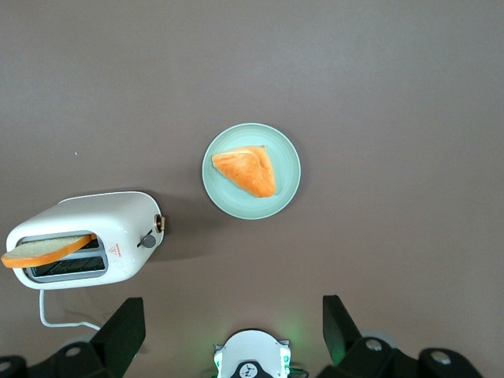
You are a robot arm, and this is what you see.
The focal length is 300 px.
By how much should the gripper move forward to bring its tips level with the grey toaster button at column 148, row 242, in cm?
36.8
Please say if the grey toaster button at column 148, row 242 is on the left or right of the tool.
left
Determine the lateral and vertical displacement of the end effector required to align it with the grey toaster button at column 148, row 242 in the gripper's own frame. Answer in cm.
18.0 left; 8.7 down
